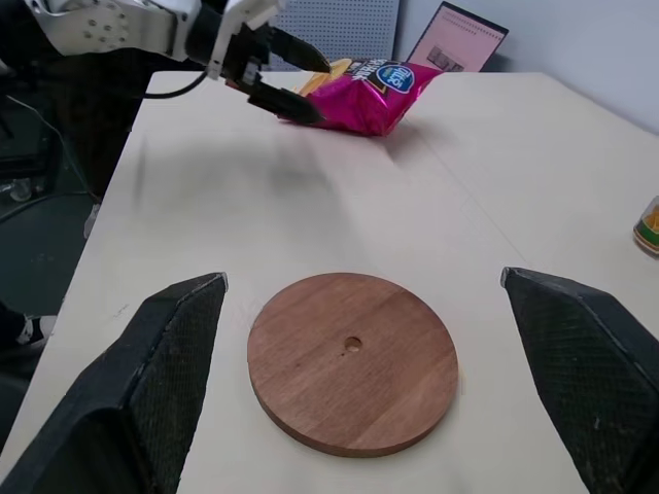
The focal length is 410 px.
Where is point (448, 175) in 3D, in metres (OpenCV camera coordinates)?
(0.143, -0.091, 0.486)

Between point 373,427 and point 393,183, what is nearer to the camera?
point 373,427

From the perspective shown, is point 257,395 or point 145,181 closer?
point 257,395

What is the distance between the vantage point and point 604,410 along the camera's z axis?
6.6 centimetres

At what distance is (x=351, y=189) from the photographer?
1.461ft

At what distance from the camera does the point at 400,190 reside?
1.479 feet

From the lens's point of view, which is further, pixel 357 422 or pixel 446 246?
pixel 446 246

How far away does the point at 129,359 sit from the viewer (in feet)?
0.20

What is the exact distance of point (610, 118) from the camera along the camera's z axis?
0.67 m

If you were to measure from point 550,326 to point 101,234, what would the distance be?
374mm

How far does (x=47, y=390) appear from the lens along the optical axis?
0.25 meters

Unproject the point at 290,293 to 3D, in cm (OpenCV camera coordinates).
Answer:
(-2.8, 3.1, 30.3)

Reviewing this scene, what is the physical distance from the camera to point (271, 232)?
1.238ft

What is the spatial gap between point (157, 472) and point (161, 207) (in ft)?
1.20

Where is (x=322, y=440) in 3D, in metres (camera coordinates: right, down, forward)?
(-0.003, 0.103, 0.221)

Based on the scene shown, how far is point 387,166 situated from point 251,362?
0.32 meters

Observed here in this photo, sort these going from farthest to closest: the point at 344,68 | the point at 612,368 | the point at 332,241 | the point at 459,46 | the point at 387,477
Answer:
the point at 459,46 > the point at 344,68 > the point at 332,241 > the point at 387,477 > the point at 612,368

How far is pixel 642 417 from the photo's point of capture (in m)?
0.06

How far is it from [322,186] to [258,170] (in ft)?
0.26

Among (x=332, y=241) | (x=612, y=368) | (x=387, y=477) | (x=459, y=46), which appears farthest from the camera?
(x=459, y=46)

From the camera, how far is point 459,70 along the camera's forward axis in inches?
40.44

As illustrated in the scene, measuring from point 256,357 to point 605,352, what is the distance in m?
0.22

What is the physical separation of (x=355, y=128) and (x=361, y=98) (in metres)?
0.04
